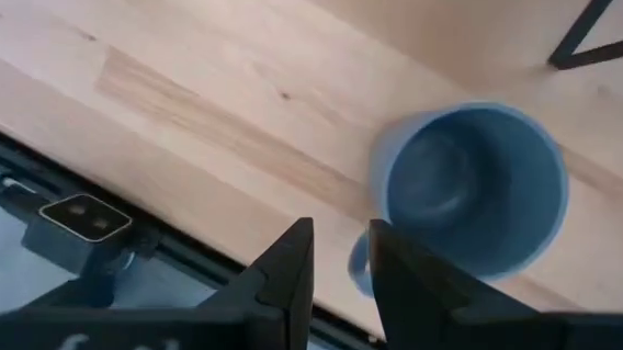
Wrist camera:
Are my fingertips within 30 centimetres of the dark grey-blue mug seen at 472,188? Yes
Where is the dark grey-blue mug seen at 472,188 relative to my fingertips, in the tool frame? Right by 10.3 centimetres; down by 4.5 centimetres; forward by 13.7 centimetres
